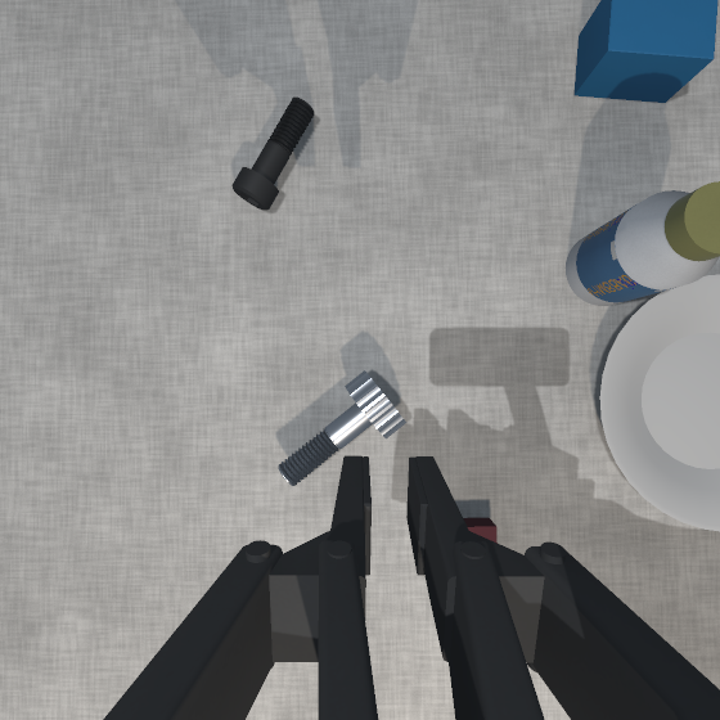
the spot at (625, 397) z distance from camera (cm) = 27.7
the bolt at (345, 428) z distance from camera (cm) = 26.2
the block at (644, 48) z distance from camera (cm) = 25.1
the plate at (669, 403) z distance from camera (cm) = 28.4
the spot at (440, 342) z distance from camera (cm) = 29.0
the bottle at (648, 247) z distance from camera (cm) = 21.5
